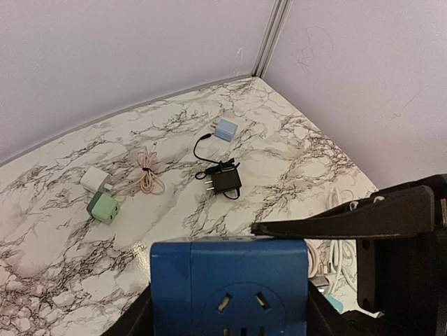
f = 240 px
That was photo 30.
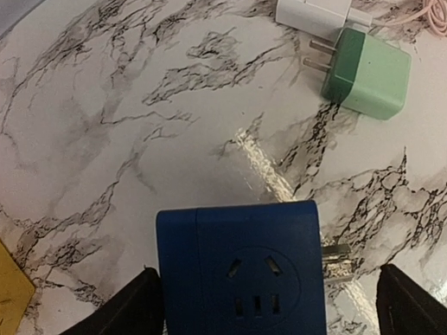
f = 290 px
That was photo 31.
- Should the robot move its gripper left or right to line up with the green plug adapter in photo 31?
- Right.
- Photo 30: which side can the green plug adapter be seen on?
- Left.
